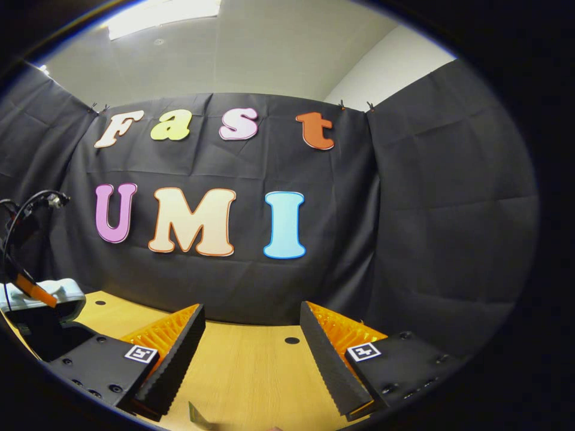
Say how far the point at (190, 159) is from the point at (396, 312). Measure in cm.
119.6 centimeters

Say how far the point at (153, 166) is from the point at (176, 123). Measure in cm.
30.8 centimeters

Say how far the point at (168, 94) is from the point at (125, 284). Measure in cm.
258.4 centimeters

